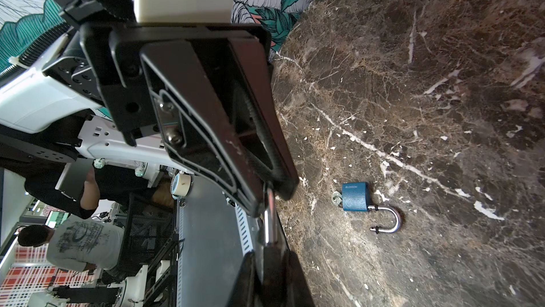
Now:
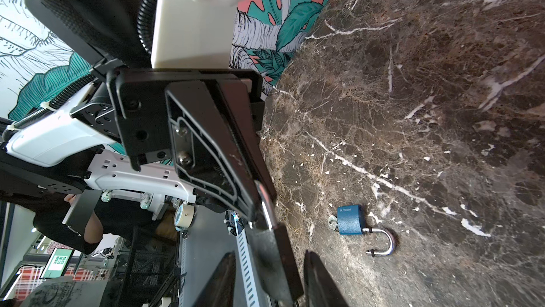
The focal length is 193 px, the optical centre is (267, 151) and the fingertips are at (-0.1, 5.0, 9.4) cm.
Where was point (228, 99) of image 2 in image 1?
[243, 62]
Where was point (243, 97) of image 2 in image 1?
[260, 60]
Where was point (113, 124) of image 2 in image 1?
[93, 84]
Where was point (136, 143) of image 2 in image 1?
[128, 116]
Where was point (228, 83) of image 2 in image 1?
[243, 43]
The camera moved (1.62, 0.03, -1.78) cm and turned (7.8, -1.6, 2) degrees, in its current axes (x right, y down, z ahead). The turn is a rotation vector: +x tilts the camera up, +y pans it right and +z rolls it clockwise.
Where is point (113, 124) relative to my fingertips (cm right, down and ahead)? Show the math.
Match in image 1: (93, 84)
Lens distortion: small
Corrected for the turn = (93, 84) rotated by (-7.8, 1.6, -2) degrees = (107, 119)
Shift in x = 107 - 113 = -6 px, too small to triangulate
Depth by eye ≈ 20.8 cm
Right of the camera ≈ -16.7 cm
Down from the camera ≈ -2.8 cm
Offset = (right, down, depth) - fingertips = (-16.7, -2.8, 20.8) - (-0.1, 5.0, 9.4) = (-16.6, -7.8, 11.4) cm
Between the fingers? no
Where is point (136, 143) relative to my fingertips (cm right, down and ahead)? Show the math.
Match in image 1: (128, 116)
Lens distortion: small
Corrected for the turn = (128, 116) rotated by (-7.8, 1.6, -2) degrees = (137, 148)
Shift in y = 148 - 143 = 5 px, too small to triangulate
Depth by eye ≈ 12.2 cm
Right of the camera = (x - centre x) · depth / focal length = (136 - 267) · 12.2 / 193 = -8.3 cm
Down from the camera = (y - centre y) · depth / focal length = (143 - 151) · 12.2 / 193 = -0.5 cm
Offset = (right, down, depth) - fingertips = (-8.3, -0.5, 12.2) - (-0.1, 5.0, 9.4) = (-8.2, -5.5, 2.8) cm
Between the fingers? no
